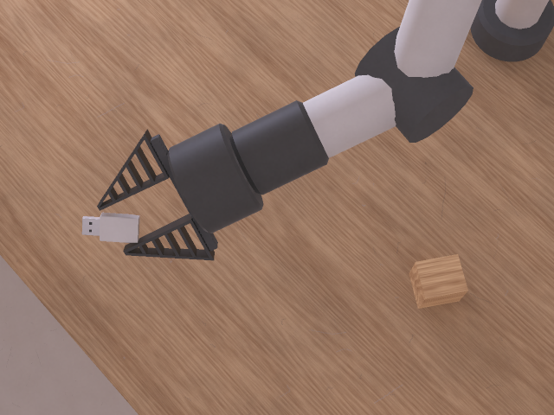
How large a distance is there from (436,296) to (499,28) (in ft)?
0.82

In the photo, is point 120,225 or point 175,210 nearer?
point 120,225

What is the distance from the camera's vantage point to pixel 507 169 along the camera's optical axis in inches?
27.53

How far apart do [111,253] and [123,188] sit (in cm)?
14.6

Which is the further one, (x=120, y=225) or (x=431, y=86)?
(x=120, y=225)

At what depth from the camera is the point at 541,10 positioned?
691mm

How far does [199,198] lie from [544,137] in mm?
348

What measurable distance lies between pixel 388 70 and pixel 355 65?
8.94 inches

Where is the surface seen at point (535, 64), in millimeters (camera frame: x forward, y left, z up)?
(736, -233, 129)

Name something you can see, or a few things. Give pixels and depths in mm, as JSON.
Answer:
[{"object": "block", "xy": [438, 281], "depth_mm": 630}]

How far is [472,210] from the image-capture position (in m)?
0.69

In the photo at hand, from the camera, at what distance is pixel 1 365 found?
134.0 centimetres

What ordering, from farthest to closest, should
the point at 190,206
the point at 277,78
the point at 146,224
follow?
1. the point at 277,78
2. the point at 146,224
3. the point at 190,206

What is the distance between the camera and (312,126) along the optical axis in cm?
51.6

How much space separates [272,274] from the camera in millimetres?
664

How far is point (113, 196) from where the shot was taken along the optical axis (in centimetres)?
53.9

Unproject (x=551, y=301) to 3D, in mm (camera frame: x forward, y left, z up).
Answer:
(658, -222, -76)

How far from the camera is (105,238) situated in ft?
1.80
